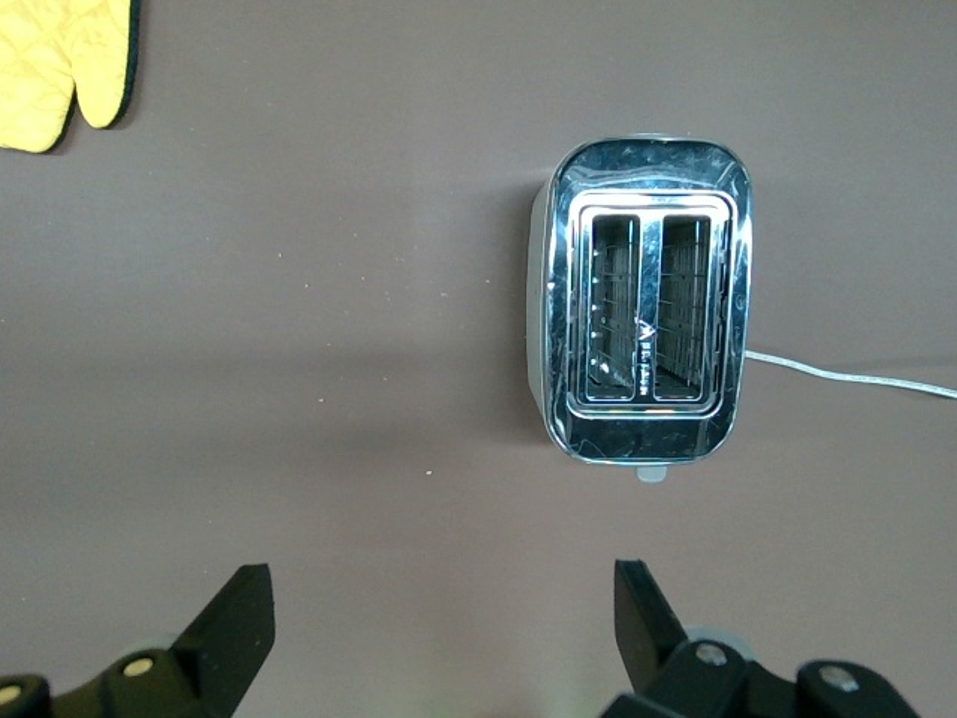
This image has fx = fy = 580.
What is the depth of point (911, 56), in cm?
57.0
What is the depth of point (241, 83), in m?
0.579
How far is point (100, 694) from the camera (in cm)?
9.8
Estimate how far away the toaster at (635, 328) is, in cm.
42.9
